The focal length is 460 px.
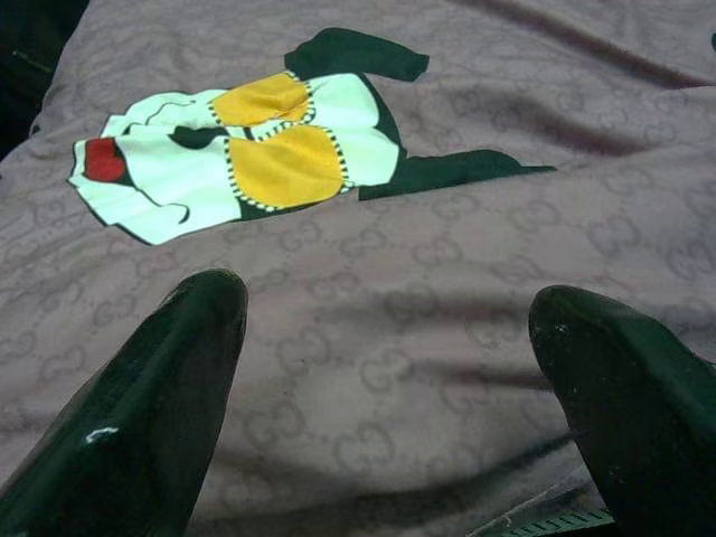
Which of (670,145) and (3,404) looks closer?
(3,404)

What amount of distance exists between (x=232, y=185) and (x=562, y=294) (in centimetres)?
19.1

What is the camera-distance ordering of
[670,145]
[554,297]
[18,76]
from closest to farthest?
1. [554,297]
2. [670,145]
3. [18,76]

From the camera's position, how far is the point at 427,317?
143mm

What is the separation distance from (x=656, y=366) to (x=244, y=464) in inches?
4.49

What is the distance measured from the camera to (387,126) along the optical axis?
0.27 metres

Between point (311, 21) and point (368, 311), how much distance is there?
328 millimetres

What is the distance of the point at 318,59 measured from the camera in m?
0.33

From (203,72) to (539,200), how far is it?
275 millimetres

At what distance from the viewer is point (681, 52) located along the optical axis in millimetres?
333

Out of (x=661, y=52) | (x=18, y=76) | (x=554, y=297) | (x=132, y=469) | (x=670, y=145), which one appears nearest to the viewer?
(x=132, y=469)

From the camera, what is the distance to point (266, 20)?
38.5cm

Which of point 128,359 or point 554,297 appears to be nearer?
point 128,359

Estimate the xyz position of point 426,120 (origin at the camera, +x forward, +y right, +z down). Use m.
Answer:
(0.271, 0.039, -0.089)

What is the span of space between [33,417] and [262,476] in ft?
0.23

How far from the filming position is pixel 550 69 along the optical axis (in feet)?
1.05

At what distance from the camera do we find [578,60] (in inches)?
13.07

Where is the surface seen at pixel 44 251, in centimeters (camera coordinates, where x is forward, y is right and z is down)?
(20.8, -14.7, -0.8)

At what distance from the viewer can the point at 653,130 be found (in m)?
0.25

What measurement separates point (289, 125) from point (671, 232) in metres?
0.20

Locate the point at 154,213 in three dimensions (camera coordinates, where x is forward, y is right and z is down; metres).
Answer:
(0.226, -0.104, -0.028)

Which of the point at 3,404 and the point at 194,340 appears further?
the point at 3,404

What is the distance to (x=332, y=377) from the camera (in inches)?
5.36
